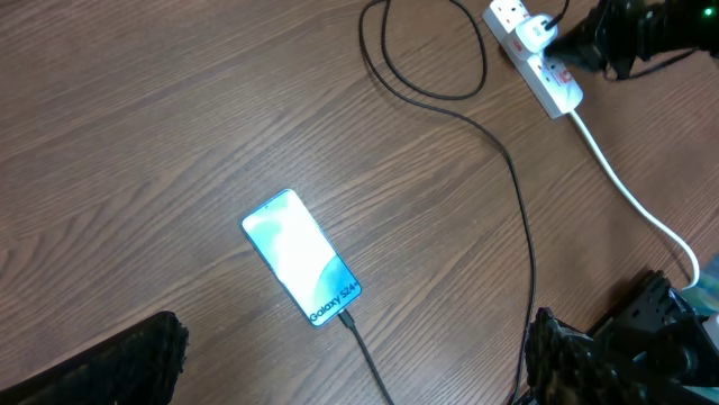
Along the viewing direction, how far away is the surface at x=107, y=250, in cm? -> The surface at x=107, y=250 appears at a camera distance of 40.0 centimeters.
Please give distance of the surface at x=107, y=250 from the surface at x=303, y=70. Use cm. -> The straight-line distance between the surface at x=107, y=250 and the surface at x=303, y=70 is 32.1 centimeters.
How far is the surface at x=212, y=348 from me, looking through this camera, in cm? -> The surface at x=212, y=348 appears at a camera distance of 40.9 centimeters.
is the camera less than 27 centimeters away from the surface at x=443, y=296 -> Nope
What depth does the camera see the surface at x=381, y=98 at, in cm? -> The distance between the lens and the surface at x=381, y=98 is 51.2 centimeters.
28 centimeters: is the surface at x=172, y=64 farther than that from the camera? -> Yep
